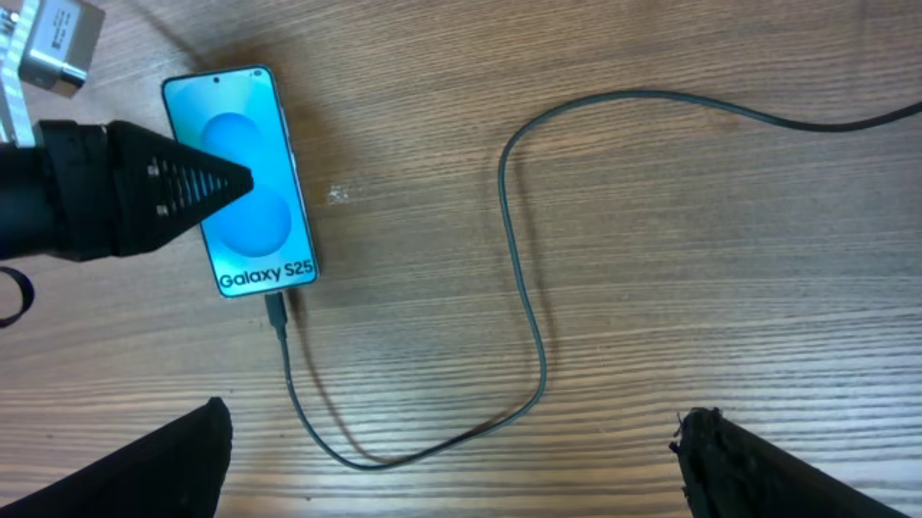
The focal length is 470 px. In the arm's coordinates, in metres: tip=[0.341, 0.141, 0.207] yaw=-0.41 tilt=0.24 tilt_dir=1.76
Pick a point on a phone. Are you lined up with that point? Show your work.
Phone: at (225, 115)
Spot straight below the gripper: (503, 235)
Offset right in the picture ≈ -0.176 m
Offset up in the picture ≈ 0.074 m
Picture right, in the arm's axes = (cos(yaw), sin(yaw)) = (cos(-0.41), sin(-0.41)) = (0.917, -0.399)
Picture up, in the arm's axes = (-sin(yaw), cos(yaw)) = (0.399, 0.917)
Move = offset right × picture right + offset up × picture up = -0.176 × (0.917, -0.399) + 0.074 × (0.399, 0.917) = (-0.132, 0.138) m
Target = tip + move = (0.341, 0.141) + (-0.132, 0.138) = (0.209, 0.279) m
Length of the move = √((-0.132)² + 0.138²) = 0.191 m
Lined up (within 0.02 m)? 0.191 ≥ 0.02, so no
